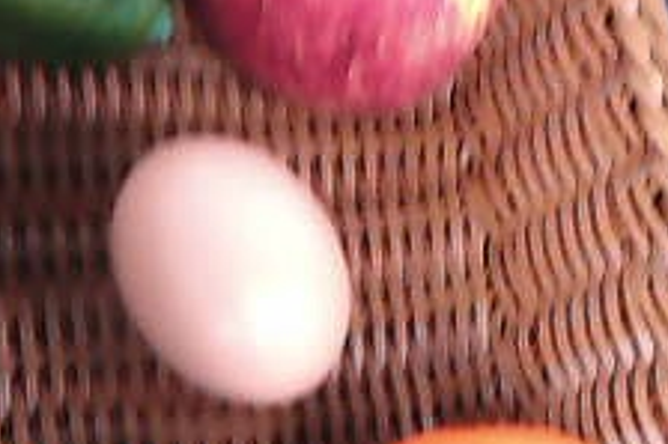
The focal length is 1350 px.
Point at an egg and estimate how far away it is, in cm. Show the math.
Position in the image: (228, 251)
Edges: (131, 169), (332, 369)
Apparent span = sqrt((332 - 131)^2 + (369 - 169)^2) = 284 px
Physical span ≈ 5.7 cm
Depth = focal length * physical span / apparent span = 1350 * 5.7 / 284 = 27.1 cm
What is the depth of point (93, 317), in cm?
29.1
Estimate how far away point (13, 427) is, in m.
0.276
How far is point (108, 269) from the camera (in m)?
0.296
